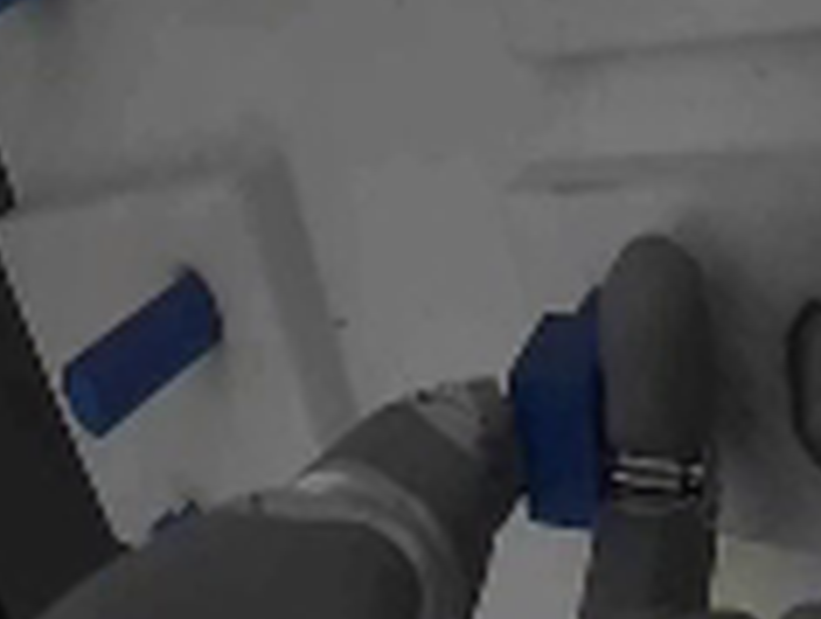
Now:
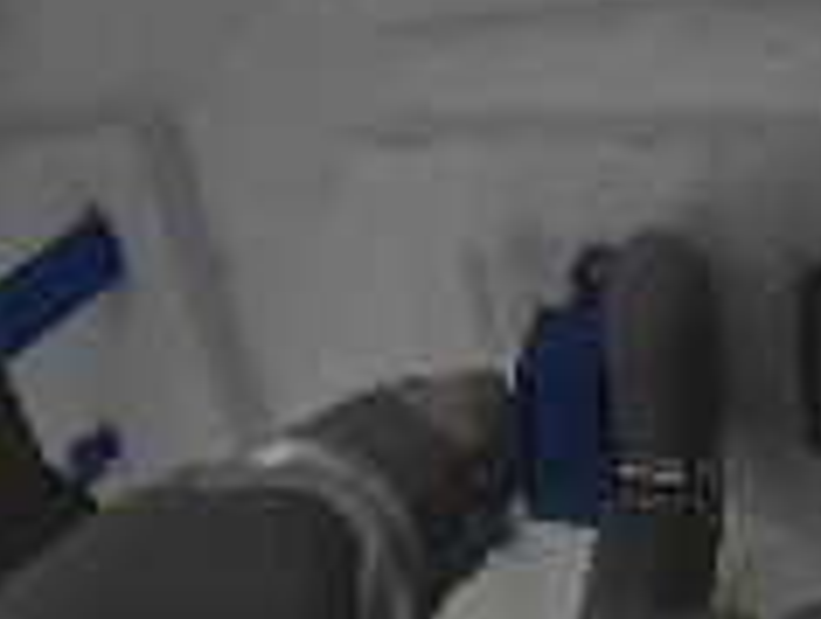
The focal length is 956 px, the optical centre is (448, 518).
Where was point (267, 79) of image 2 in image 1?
[404, 122]
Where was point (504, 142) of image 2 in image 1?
[711, 187]
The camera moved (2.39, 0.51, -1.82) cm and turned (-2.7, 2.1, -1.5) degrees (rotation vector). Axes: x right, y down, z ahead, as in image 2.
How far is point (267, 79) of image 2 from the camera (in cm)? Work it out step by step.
Match in image 1: (404, 122)
Lens distortion: too large to triangulate
Depth by eye ≈ 18.4 cm
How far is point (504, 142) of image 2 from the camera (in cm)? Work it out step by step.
Match in image 1: (711, 187)
Lens distortion: too large to triangulate
Depth by eye ≈ 14.3 cm
